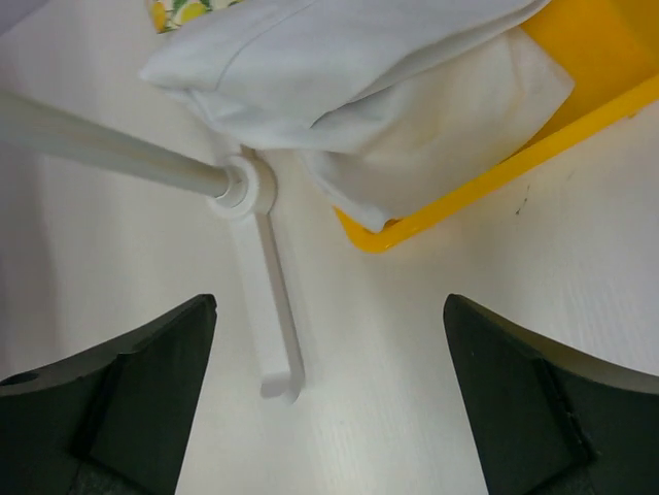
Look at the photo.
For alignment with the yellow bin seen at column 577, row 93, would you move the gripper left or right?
Confirmed: right.
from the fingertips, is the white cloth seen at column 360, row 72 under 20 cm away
Yes.
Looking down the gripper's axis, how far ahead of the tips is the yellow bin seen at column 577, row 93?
Around 189 mm to go.
